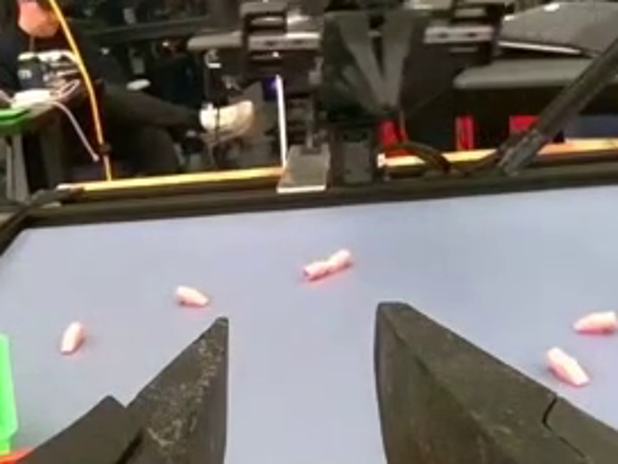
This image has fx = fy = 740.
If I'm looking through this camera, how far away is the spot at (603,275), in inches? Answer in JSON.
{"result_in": 22.3}
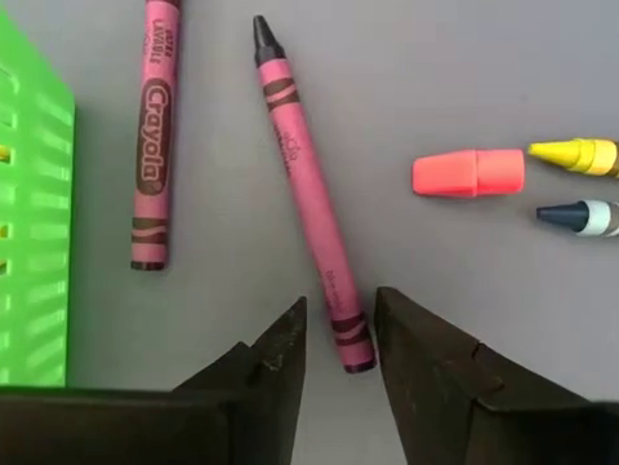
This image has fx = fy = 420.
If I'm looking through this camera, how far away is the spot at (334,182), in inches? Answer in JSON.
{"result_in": 4.1}
